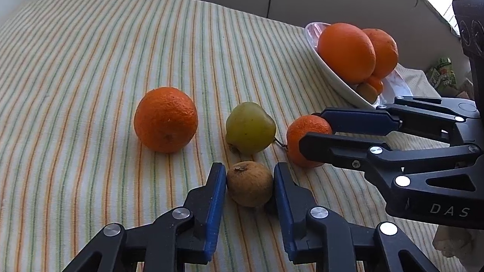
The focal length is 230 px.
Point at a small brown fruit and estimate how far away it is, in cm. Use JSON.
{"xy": [250, 188], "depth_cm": 11.3}
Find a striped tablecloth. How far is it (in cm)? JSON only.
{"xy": [78, 71], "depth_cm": 14.6}
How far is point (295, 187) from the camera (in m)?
0.098
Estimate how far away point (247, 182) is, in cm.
11.4
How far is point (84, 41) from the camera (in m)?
0.167
